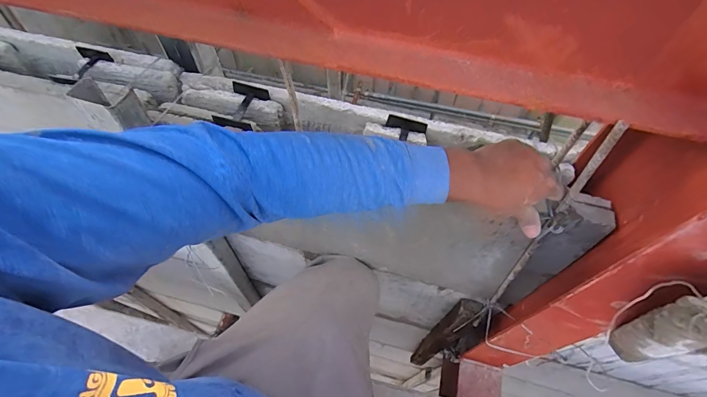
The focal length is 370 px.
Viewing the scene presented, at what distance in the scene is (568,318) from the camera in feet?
1.752

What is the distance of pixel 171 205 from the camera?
28.2 centimetres

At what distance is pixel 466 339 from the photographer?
36.97 inches

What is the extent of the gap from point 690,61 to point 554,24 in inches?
4.93

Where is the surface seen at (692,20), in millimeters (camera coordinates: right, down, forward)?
(281, -148, 303)

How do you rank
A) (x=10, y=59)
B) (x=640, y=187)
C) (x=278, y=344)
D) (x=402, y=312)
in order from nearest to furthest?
(x=640, y=187) → (x=278, y=344) → (x=10, y=59) → (x=402, y=312)

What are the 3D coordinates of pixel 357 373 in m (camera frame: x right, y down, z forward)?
(0.006, 0.276, 0.575)

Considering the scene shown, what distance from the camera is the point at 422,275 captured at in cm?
77.1

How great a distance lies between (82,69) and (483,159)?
70.1 cm

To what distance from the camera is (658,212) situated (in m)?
0.418

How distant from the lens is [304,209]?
38.1cm

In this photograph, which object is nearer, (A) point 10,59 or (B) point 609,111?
(B) point 609,111

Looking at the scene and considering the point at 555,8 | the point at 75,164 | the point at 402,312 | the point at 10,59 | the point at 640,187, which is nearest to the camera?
the point at 75,164

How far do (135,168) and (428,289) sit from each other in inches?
27.21

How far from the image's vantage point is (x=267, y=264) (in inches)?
39.51

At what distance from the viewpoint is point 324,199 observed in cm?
37.2

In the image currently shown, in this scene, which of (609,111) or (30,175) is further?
(609,111)

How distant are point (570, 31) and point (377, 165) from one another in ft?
0.700

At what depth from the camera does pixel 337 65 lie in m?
0.377

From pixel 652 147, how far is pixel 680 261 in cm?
17.2

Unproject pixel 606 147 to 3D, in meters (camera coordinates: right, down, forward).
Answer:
(0.253, -0.051, 0.365)

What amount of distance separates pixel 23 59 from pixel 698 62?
0.996 metres
